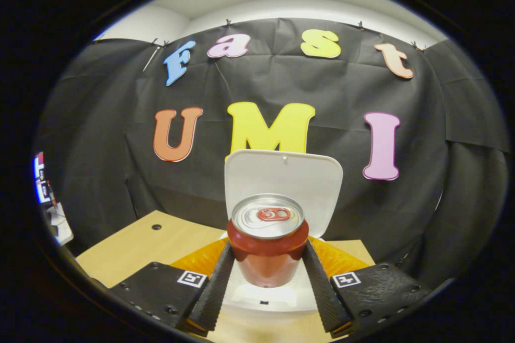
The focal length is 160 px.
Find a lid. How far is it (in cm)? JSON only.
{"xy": [297, 175], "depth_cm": 24.2}
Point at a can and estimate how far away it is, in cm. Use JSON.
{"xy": [268, 229], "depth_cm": 9.9}
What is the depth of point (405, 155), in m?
0.482
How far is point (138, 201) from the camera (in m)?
0.736
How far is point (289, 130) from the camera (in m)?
0.584
